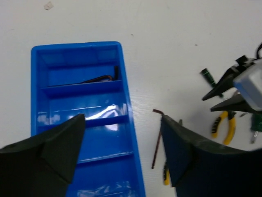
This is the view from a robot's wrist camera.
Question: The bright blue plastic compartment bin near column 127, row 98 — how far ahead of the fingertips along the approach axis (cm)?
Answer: Approx. 13.5 cm

